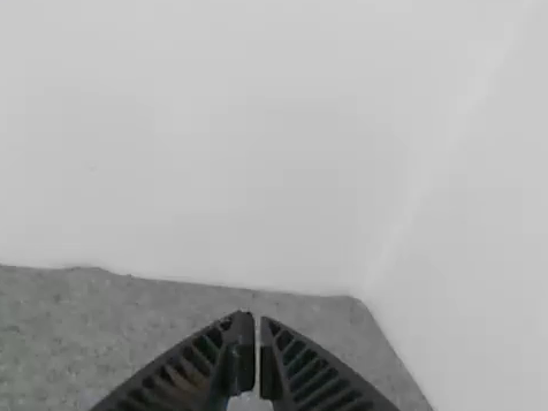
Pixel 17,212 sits 57 centimeters from the camera.
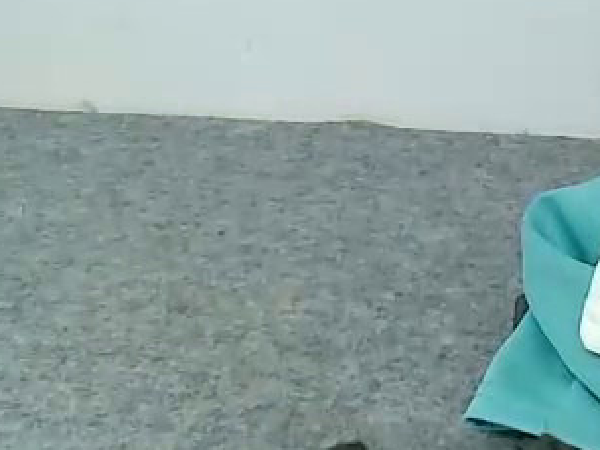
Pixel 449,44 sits 57 centimeters from the camera.
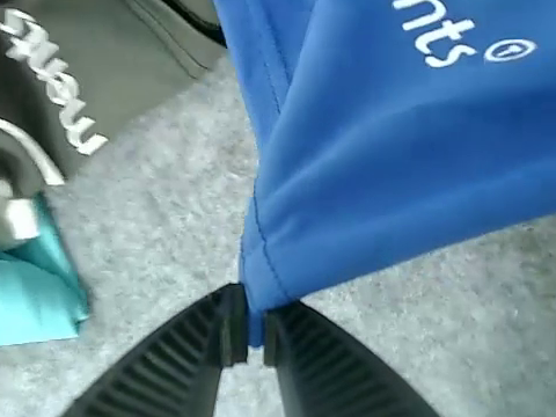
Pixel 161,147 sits 22 centimeters from the camera.
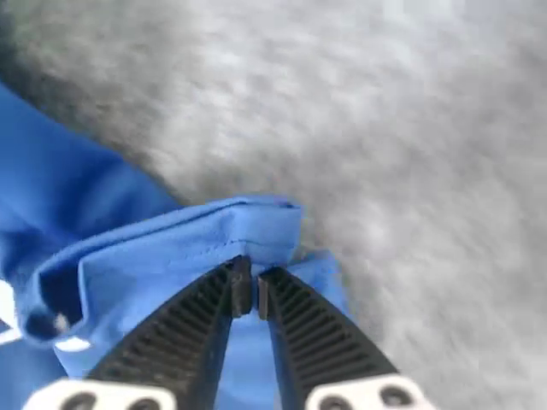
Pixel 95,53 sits 13 centimeters from the camera.
